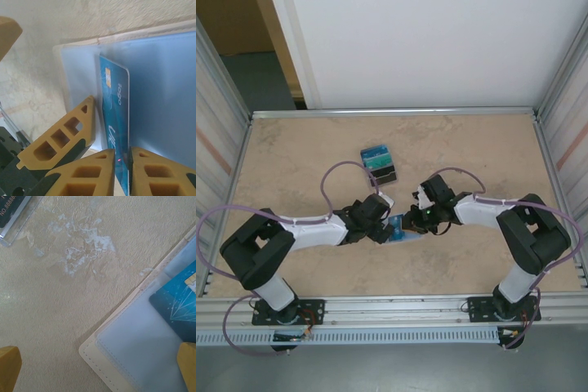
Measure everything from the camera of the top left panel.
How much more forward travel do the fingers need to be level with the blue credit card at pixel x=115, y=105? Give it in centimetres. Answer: 2.2 centimetres or so.
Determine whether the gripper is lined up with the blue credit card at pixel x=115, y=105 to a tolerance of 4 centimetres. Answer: yes
